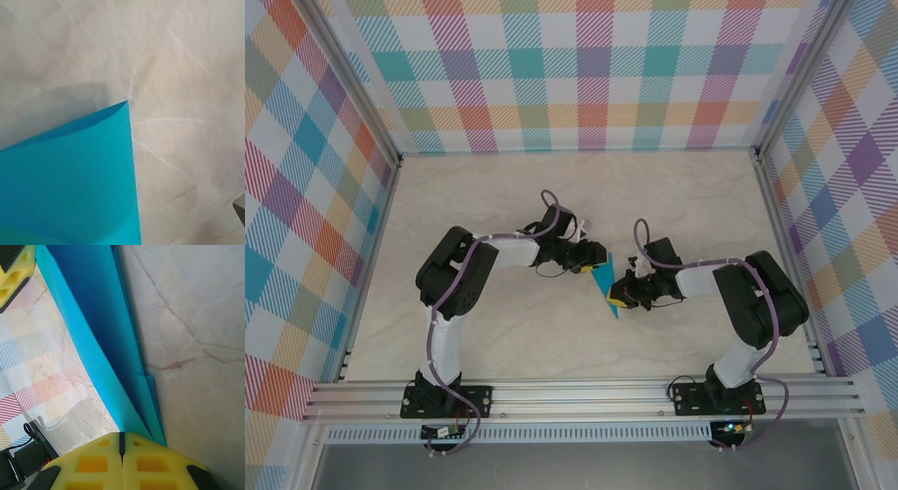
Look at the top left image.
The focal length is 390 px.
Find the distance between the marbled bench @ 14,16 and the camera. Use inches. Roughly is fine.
About 3 inches

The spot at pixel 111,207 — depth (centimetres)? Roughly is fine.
About 11 centimetres

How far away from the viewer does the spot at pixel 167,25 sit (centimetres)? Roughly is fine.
About 13 centimetres

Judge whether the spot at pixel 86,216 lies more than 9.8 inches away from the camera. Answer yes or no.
No

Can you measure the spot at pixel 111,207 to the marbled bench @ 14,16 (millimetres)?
About 57 millimetres

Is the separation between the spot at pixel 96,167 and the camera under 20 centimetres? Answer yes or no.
Yes

